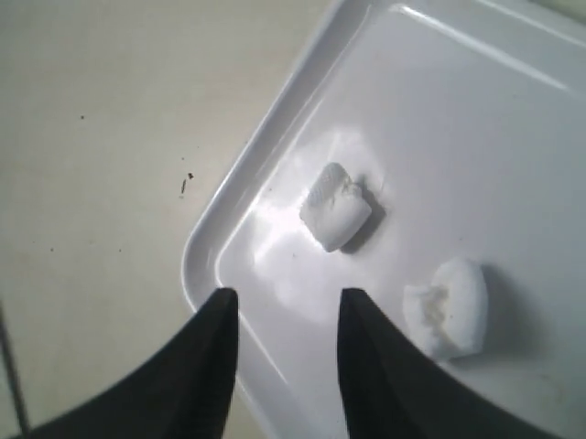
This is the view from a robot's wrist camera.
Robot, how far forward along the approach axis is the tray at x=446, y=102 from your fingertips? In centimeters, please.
7.3

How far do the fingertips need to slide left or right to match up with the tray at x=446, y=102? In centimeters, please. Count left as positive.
-6.0

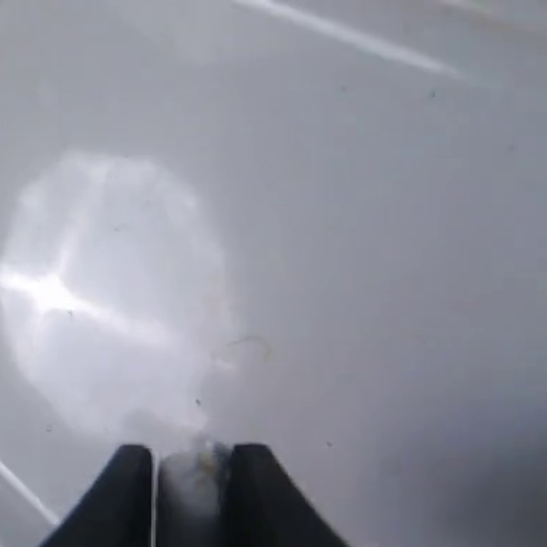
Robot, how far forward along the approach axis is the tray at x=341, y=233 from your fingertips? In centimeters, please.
5.8

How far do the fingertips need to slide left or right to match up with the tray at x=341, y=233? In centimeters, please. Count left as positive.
-3.6

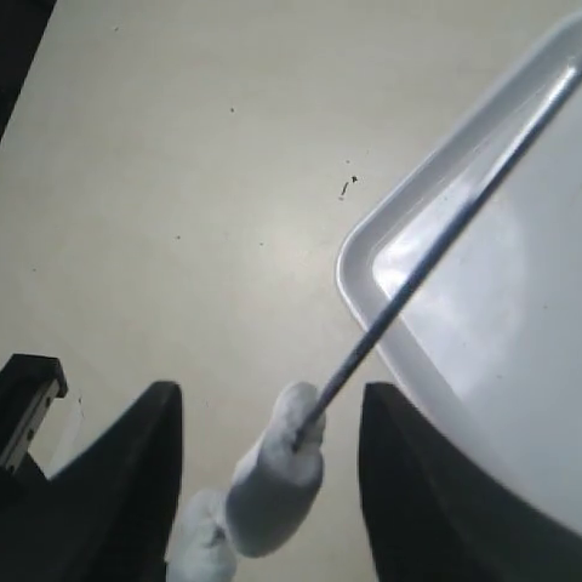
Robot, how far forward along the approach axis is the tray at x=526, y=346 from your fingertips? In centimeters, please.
13.3

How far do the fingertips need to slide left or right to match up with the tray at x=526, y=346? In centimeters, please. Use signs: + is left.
-11.3

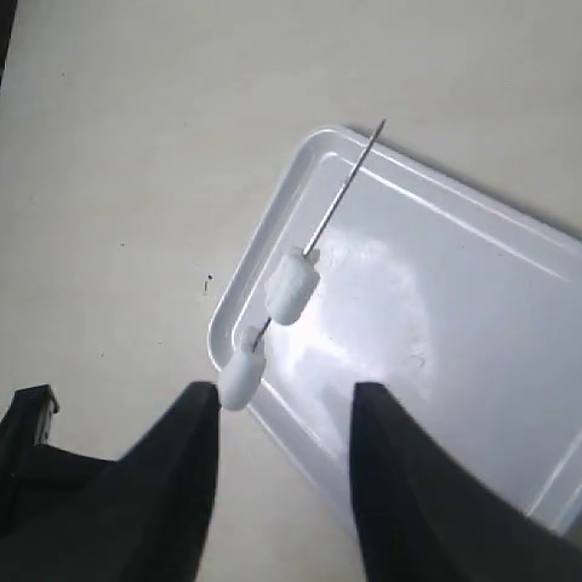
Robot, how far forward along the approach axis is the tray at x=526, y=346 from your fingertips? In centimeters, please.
15.5

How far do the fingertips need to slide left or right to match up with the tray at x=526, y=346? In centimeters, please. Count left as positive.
-11.7

